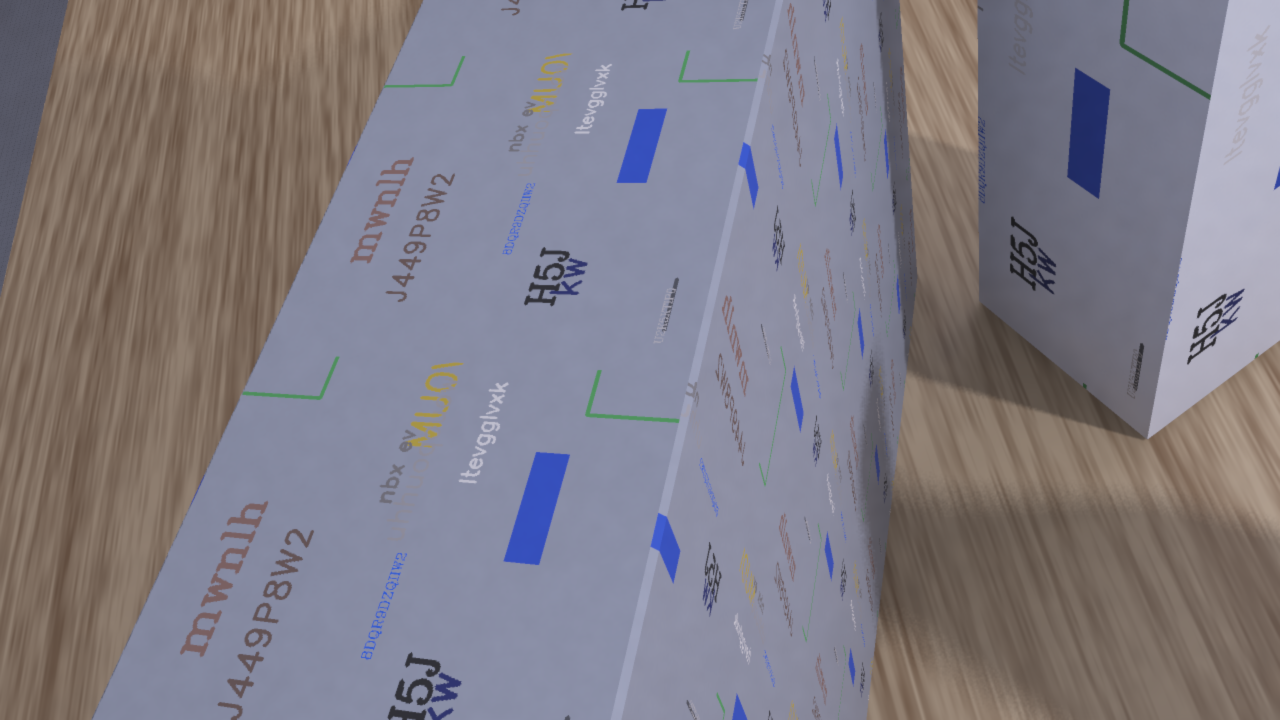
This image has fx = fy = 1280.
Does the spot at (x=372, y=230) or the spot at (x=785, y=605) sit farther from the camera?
The spot at (x=785, y=605)

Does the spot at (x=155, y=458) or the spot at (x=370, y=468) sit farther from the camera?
The spot at (x=155, y=458)

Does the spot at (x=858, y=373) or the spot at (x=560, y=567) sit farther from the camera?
The spot at (x=858, y=373)

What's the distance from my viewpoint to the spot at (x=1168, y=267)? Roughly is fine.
12 inches

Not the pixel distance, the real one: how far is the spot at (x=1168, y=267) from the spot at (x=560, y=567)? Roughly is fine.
9 inches

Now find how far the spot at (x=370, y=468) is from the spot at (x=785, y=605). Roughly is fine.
3 inches

